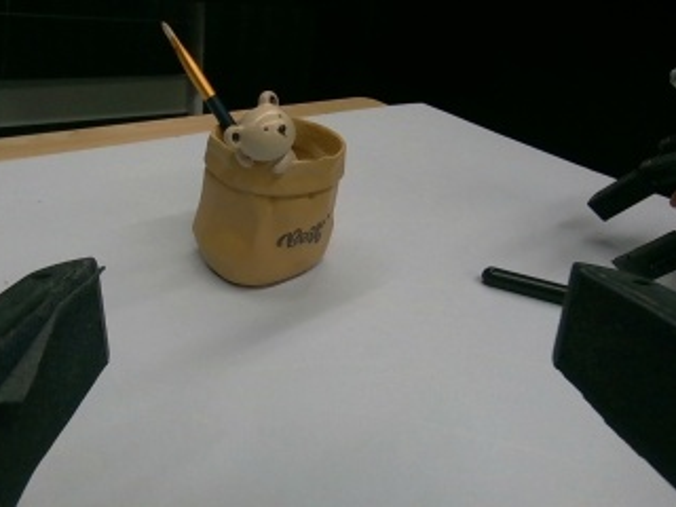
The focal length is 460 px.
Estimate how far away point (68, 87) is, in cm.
155.1
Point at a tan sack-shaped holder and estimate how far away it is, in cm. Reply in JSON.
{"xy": [263, 222], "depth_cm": 24.1}
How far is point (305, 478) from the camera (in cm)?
17.5
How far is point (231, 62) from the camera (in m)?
2.17
